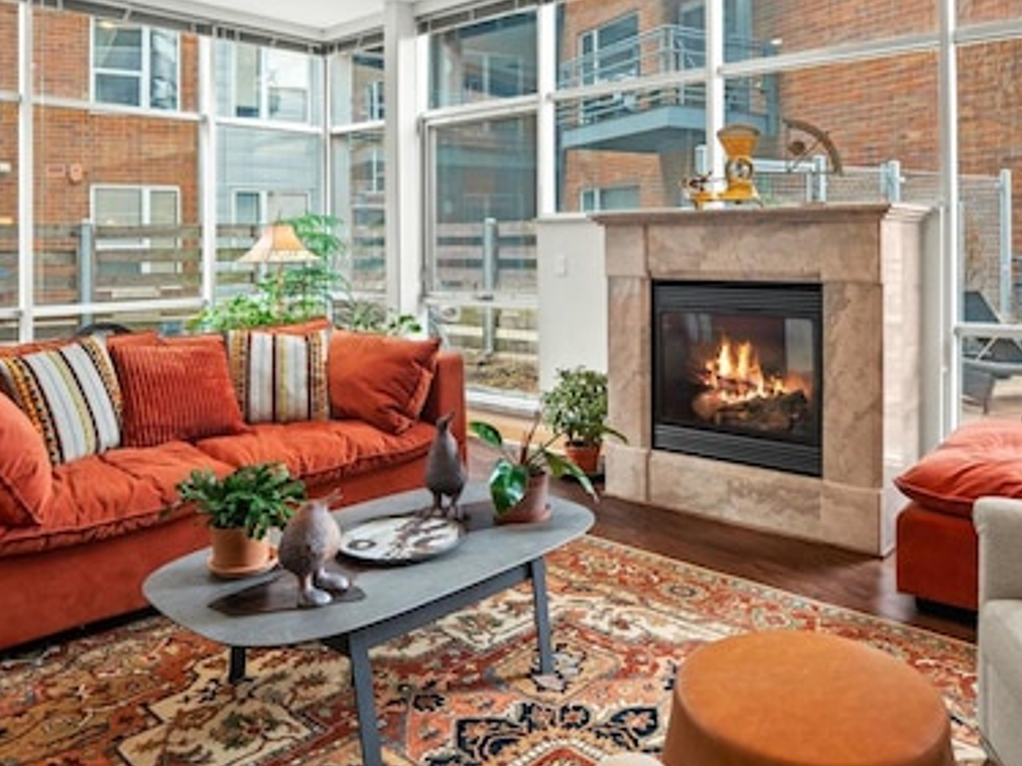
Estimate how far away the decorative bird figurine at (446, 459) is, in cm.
269.9
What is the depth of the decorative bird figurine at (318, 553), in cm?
210.9
